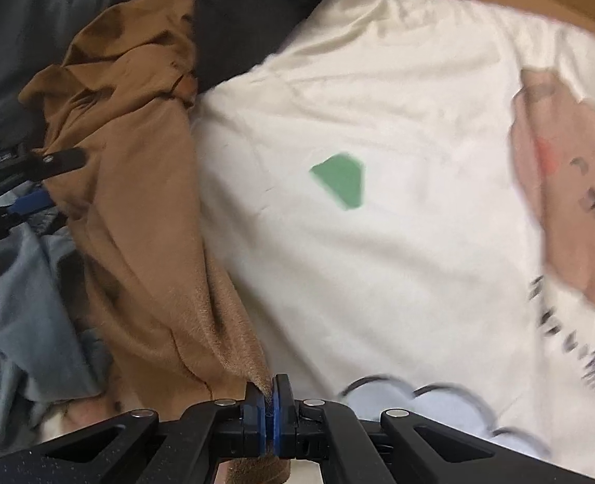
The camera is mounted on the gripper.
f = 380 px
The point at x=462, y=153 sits 27.2 centimetres from the camera.
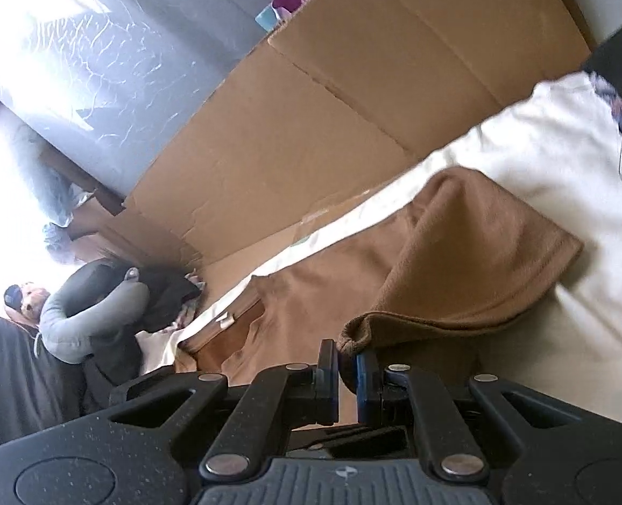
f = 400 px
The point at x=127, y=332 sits 64.4 centimetres from the camera.
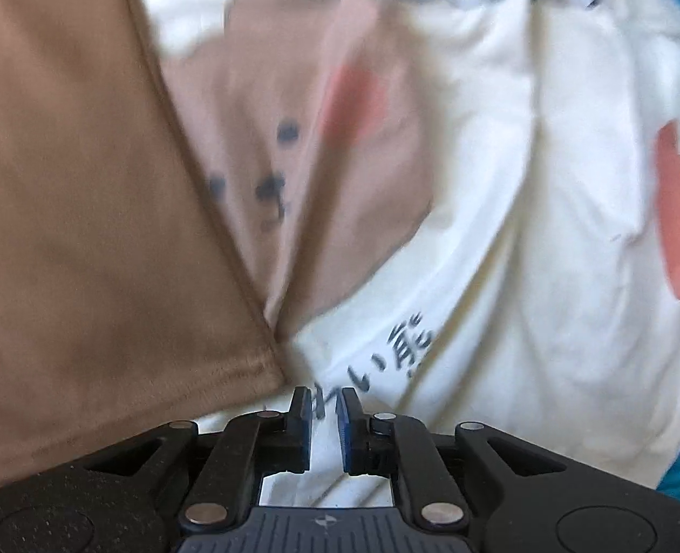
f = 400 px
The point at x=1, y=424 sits 15.5 centimetres from the camera.
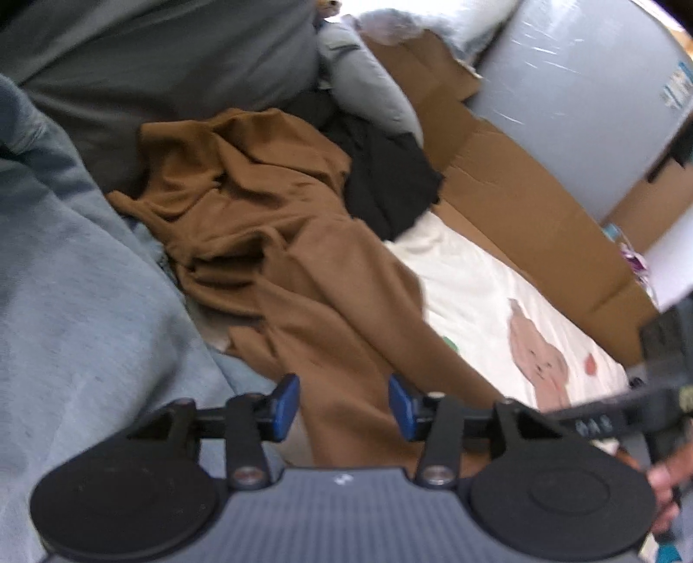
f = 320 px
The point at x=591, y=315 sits 56.9 centimetres from the camera.
